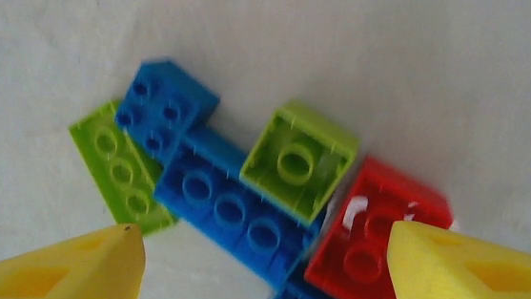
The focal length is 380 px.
In the displayed image, does the square blue brick @ (x=163, y=104) lie down or up relative to the loose red brick @ (x=373, y=237)?
Answer:
up
Does the square blue brick @ (x=163, y=104) come in wider than 61 mm?
Answer:
no
The loose red brick @ (x=373, y=237) doesn't move. Which way, right or left, does the long blue brick @ (x=230, y=208) need to travel in the image to reach it?
Answer:
right
In image coordinates, must the long blue brick @ (x=230, y=208) move up or down to reach the square blue brick @ (x=163, y=104)?
Answer:
up
In relation to the long lime brick @ (x=121, y=171), is the long blue brick @ (x=230, y=208) right or left in the image?
Answer:
right
the spot where the square blue brick @ (x=163, y=104) is: what camera-relative move (left/right, up/down, forward/back) gets the square lime brick @ (x=296, y=158) there? Measure in mm.
Answer:
left 52 mm, then up 20 mm, then forward 8 mm
